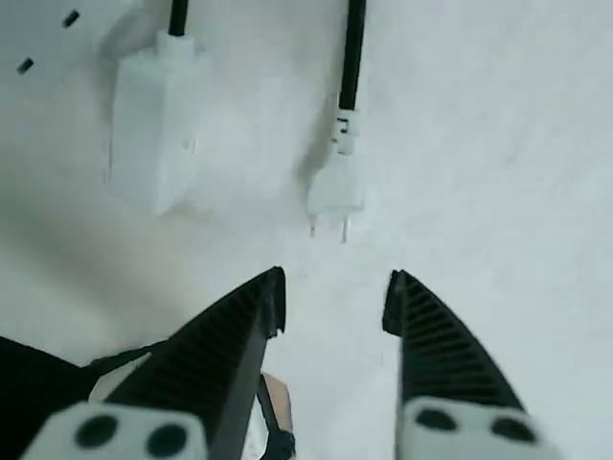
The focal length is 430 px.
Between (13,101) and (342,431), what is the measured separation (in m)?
0.23

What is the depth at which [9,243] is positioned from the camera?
199 mm

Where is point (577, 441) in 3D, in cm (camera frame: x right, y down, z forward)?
(14.8, 12.0, 24.5)

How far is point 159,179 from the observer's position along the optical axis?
14.2 cm

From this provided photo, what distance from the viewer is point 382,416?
9.83 inches

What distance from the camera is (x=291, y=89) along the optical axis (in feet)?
0.47

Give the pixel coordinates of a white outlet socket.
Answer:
(153, 125)

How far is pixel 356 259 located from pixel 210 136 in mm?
78

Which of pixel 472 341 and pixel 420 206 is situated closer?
pixel 472 341

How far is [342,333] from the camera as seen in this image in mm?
212

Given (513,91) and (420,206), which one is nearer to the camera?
(513,91)

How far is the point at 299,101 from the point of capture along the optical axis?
147 mm

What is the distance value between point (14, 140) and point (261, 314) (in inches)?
5.01

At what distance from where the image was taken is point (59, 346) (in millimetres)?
241

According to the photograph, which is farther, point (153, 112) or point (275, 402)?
point (275, 402)

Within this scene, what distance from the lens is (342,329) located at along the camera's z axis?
211mm

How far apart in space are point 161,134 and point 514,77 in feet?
0.36

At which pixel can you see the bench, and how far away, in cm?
(498, 144), 14.9 cm

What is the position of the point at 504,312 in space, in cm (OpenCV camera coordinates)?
(8.4, 3.7, 19.5)
